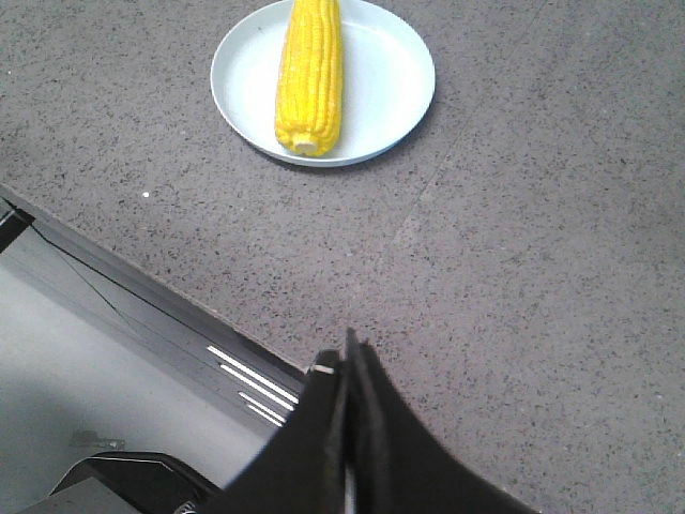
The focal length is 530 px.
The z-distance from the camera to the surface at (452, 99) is 45 centimetres.
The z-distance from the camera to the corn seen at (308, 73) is 40 centimetres.
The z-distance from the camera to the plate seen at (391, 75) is 46 centimetres.
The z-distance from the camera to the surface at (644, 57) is 48 centimetres.
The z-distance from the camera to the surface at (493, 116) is 44 centimetres.
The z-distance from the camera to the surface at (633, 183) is 41 centimetres.
